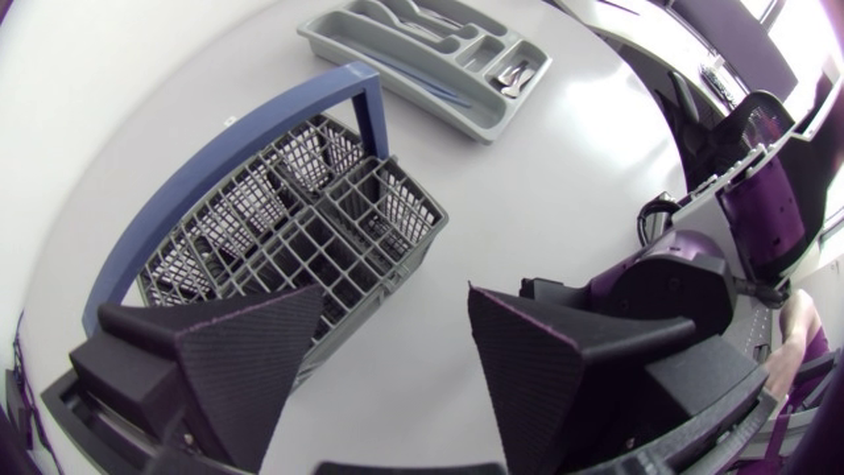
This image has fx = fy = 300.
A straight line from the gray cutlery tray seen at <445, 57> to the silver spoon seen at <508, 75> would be 13 centimeters long.
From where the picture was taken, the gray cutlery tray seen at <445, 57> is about 39 centimeters away.
